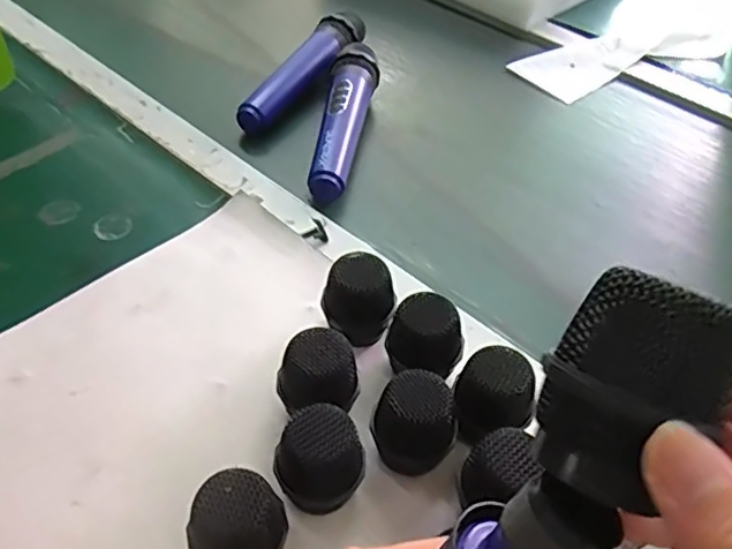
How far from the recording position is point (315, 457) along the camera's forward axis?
335 millimetres

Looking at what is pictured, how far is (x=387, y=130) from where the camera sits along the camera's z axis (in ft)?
2.105

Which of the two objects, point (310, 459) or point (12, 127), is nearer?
point (310, 459)

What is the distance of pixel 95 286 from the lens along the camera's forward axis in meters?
0.473

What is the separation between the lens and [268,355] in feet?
1.443

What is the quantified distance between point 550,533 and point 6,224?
1.571ft

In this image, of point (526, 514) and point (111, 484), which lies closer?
point (526, 514)

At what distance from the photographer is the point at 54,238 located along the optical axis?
19.83 inches

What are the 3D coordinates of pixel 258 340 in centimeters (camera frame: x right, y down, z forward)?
(-7.3, 4.5, 44.7)

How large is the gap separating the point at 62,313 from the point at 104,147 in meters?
0.191

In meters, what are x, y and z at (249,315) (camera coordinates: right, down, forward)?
(-0.082, 0.029, 0.461)

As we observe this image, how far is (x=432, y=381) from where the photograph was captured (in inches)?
14.22

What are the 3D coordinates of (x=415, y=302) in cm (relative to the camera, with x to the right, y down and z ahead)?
(3.0, 1.7, 40.4)

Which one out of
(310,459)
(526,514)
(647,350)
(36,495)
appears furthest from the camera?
(36,495)

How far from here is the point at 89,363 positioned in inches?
16.98

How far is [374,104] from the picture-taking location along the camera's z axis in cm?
65.7

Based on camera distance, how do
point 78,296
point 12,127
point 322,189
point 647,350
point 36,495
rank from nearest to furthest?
point 647,350 < point 36,495 < point 78,296 < point 322,189 < point 12,127

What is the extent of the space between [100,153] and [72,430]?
273 mm

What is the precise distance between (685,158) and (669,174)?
0.036 metres

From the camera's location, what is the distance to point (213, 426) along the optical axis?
40.6cm

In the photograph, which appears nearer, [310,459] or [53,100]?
[310,459]

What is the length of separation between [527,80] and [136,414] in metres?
0.543

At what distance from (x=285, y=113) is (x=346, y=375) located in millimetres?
341
